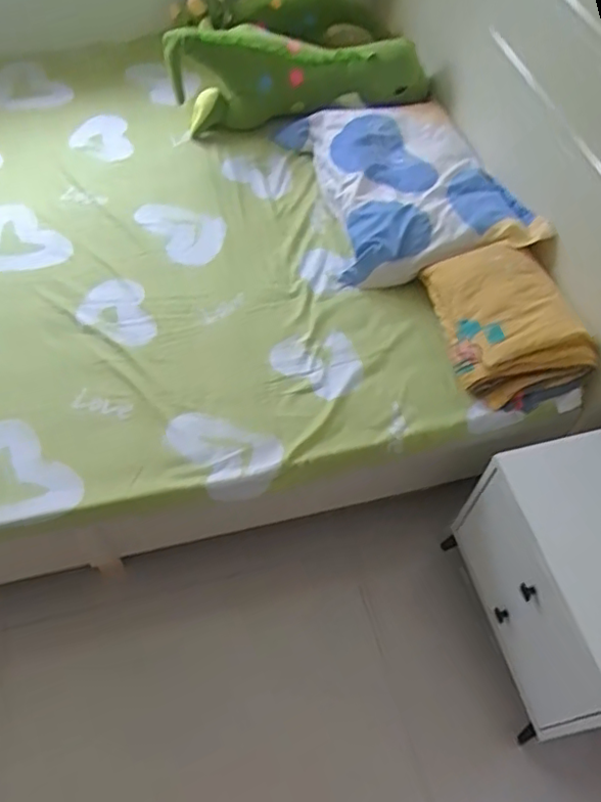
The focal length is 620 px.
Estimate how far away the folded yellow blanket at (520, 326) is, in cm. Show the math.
Opposite edges: (484, 246), (539, 390)
True size ≈ 29.8 cm
Size in the image = √((539 − 484)² + (390 − 246)²) = 154 px
Distance = focal length × true size ÷ size in the image = 620 × 29.8 ÷ 154 = 120.0 cm
